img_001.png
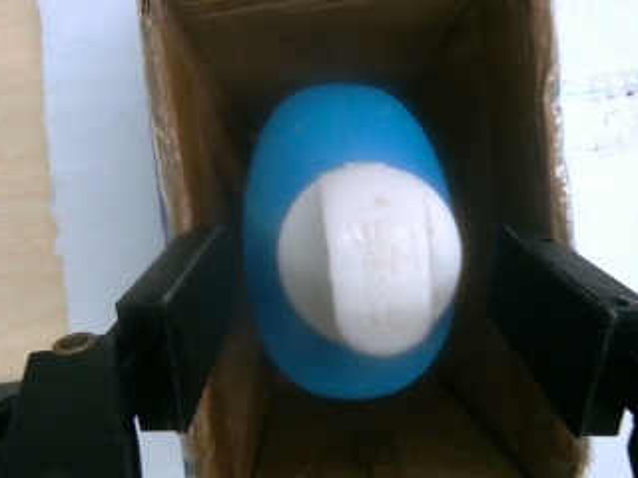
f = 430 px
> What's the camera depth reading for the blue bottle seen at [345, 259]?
67 millimeters.
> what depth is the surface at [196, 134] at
128 millimeters.
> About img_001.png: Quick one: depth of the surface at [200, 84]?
140 millimeters.
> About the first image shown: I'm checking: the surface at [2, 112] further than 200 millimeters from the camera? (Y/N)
Y.
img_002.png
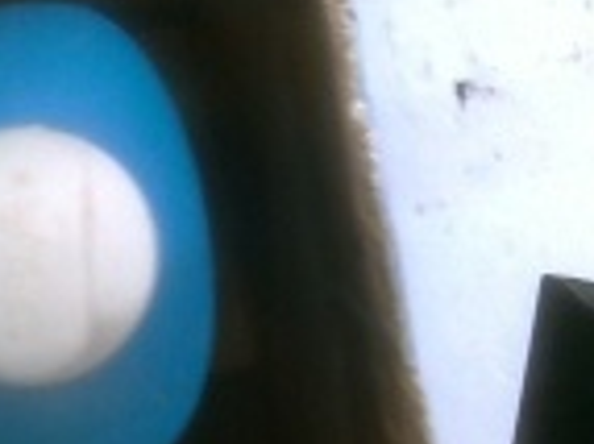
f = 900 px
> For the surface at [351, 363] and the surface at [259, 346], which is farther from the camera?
The surface at [259, 346].
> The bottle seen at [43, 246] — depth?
100 millimeters.
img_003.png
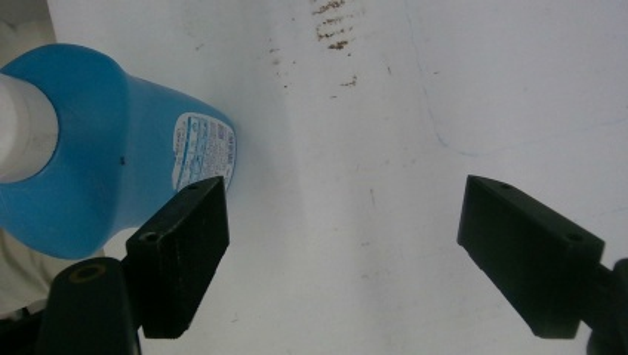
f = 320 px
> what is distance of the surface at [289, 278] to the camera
272 millimeters.
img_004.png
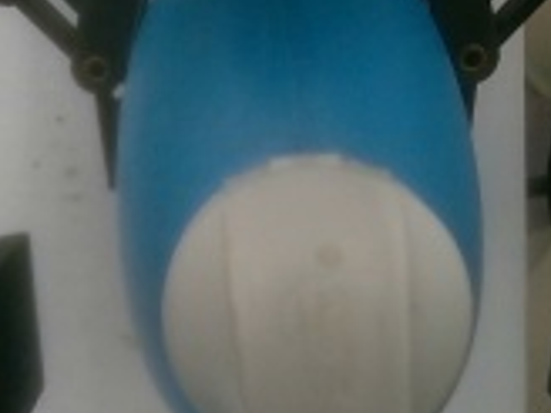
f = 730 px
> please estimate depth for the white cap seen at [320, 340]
83 millimeters.
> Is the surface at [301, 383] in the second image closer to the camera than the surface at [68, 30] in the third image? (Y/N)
Y.
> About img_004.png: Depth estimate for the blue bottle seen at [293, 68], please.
96 millimeters.
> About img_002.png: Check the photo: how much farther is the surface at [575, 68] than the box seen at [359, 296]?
181 millimeters.
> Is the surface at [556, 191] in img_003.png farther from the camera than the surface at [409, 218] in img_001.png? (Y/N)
Y.
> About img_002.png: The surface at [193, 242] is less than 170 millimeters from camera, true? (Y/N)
Y.
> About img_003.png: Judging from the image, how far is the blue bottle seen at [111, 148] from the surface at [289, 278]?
191 millimeters.
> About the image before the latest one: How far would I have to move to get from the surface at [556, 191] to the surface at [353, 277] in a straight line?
182 millimeters.
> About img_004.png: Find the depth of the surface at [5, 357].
88 millimeters.
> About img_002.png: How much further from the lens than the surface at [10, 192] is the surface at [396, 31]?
221 millimeters.
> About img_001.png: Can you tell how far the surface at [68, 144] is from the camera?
272 millimeters.
